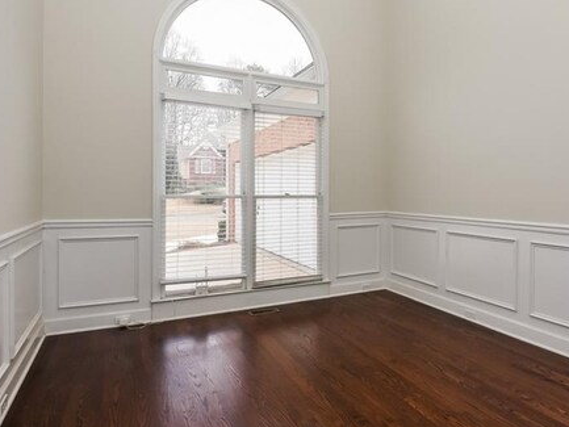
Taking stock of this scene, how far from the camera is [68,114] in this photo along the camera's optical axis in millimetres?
3127

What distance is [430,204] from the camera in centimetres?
367

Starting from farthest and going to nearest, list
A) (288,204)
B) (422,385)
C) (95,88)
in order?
(288,204) > (95,88) > (422,385)

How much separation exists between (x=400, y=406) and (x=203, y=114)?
2.73 m

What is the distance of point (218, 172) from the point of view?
356 cm

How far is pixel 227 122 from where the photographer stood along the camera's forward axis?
3578 mm

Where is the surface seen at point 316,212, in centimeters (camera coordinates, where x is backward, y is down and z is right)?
(-402, -2, 34)

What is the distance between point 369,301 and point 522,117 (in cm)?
216

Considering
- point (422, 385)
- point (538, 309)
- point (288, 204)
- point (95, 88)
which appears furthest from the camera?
point (288, 204)

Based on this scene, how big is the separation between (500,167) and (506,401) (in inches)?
68.2

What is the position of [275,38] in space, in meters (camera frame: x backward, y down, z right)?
(-3.81, -1.74, -0.08)

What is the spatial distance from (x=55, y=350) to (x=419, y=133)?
3.54m

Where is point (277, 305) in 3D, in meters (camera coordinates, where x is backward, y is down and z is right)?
(-3.81, 0.88, -0.05)

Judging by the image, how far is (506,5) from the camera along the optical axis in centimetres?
282

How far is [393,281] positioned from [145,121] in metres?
2.94

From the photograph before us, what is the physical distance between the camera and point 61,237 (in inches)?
125

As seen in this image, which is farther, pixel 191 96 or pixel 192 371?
pixel 191 96

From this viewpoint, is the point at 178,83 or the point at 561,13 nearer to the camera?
the point at 561,13

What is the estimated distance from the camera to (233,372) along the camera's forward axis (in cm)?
249

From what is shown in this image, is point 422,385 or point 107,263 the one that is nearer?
point 422,385

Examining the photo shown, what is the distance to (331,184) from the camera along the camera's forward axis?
404cm

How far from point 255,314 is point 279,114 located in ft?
6.25

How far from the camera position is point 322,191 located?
4.00 meters
